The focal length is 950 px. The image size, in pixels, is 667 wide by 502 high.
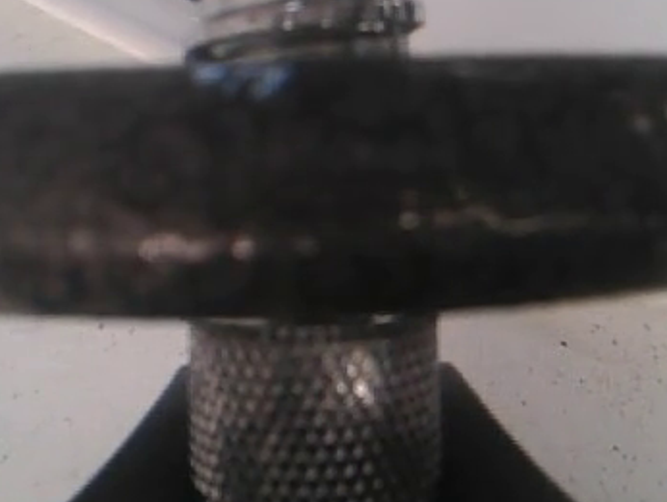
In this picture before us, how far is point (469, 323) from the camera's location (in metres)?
0.206

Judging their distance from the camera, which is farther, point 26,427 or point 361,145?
point 26,427

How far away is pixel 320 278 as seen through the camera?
67 millimetres

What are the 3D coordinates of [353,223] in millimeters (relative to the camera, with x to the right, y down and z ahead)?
(1, -2, 66)

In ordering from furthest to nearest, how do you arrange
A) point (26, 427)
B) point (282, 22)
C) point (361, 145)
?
point (26, 427) → point (282, 22) → point (361, 145)

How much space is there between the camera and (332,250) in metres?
0.066

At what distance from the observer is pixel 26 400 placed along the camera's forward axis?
18.6cm

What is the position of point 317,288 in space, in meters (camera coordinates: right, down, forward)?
(-0.001, 0.003, 0.067)

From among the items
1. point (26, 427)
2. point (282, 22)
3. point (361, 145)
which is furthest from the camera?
point (26, 427)

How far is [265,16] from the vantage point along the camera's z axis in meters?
0.087

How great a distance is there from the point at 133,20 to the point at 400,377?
5.94 inches

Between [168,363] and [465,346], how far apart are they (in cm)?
6.2

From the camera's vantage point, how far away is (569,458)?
19.9cm

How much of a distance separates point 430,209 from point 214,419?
0.037m

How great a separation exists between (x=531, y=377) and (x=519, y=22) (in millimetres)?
88

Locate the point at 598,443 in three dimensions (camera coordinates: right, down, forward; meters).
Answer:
(0.054, 0.039, 0.201)

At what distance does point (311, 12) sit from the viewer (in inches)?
3.40

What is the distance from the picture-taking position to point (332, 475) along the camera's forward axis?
0.090 metres

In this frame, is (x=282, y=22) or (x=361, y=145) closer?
(x=361, y=145)

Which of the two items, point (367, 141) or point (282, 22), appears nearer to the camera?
point (367, 141)

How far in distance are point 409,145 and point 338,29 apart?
0.079ft

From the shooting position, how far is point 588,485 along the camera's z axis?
19.8 cm
